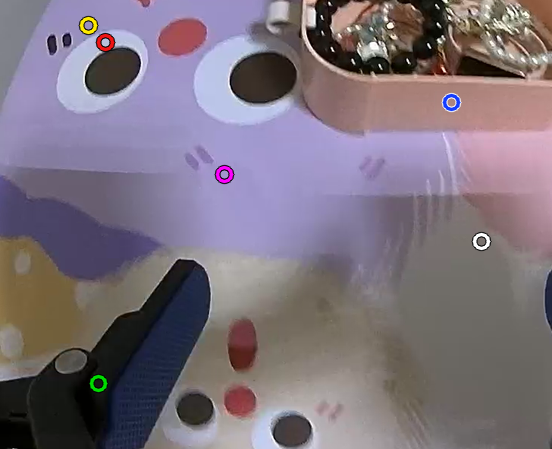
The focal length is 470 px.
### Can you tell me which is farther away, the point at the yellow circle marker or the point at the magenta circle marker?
point at the yellow circle marker

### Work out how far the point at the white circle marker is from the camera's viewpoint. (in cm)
22.3

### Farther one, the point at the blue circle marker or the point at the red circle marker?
point at the red circle marker

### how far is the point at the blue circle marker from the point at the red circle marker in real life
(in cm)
22.9

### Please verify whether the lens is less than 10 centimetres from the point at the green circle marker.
yes

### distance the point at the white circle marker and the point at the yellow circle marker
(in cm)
29.4

